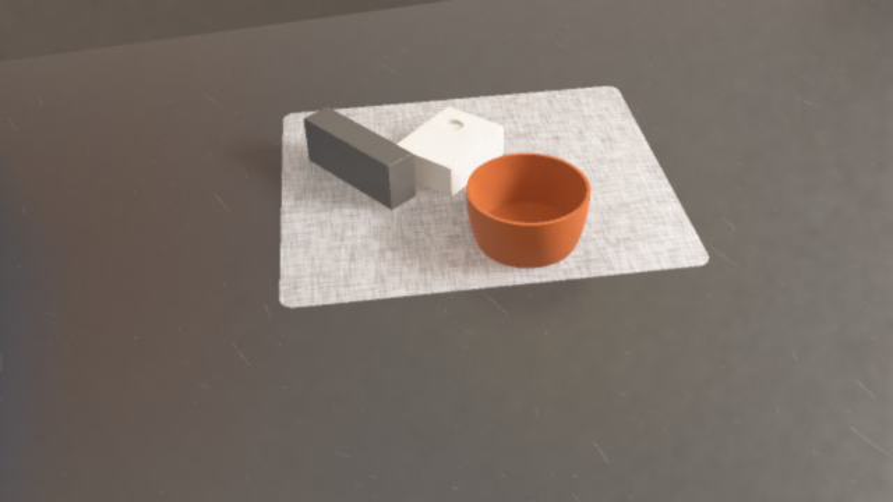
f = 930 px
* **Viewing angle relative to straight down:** 50°
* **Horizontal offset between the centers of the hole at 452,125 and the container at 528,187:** 18.1 cm
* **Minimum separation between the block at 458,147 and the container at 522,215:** 4.5 cm
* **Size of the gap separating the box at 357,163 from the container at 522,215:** 7.8 cm
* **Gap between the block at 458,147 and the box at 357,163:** 1.5 cm
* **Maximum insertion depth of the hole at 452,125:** 0.6 cm
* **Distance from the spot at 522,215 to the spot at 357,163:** 19.3 cm
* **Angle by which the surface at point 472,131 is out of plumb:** 90°
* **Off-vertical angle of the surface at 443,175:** 1°
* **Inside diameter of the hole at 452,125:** 2.7 cm
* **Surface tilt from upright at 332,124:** 89°
